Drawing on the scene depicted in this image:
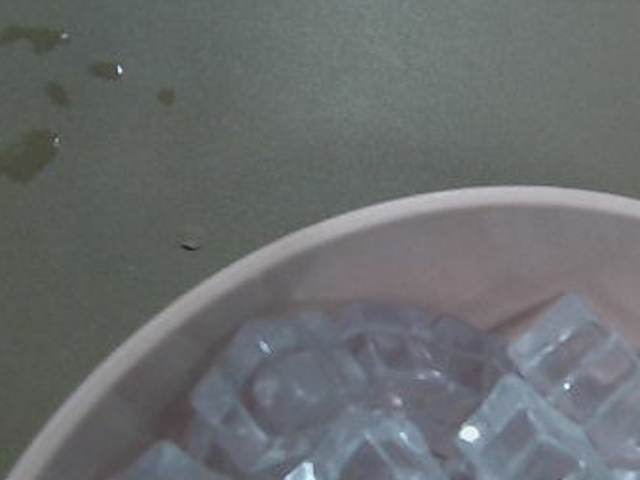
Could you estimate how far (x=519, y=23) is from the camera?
0.909ft

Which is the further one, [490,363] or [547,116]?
[547,116]

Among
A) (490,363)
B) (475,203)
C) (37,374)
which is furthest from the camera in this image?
(37,374)

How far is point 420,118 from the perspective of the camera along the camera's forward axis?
0.263m

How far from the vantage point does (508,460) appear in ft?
0.563

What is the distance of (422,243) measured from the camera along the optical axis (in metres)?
0.158

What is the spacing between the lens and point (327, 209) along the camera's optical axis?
0.252 m

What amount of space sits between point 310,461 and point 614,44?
0.181 meters

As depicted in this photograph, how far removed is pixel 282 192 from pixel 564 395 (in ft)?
0.348

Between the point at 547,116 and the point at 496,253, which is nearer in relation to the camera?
the point at 496,253

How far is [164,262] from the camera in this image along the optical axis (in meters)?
0.242

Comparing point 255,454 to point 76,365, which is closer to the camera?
point 255,454

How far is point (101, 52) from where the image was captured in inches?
10.07

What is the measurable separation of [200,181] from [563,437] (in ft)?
0.410

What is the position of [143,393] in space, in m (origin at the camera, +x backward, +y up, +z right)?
(-0.147, -0.026, -0.029)

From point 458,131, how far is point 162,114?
86 millimetres

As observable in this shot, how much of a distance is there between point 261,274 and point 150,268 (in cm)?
10.6

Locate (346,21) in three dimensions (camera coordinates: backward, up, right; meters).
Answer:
(-0.269, 0.065, 0.008)

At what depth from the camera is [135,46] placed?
25.8cm

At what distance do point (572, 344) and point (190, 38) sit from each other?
0.144m

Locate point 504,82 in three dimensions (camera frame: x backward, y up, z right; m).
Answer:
(-0.271, 0.048, 0.057)

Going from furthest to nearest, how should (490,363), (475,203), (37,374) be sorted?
(37,374) > (490,363) > (475,203)

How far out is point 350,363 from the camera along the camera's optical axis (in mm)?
174
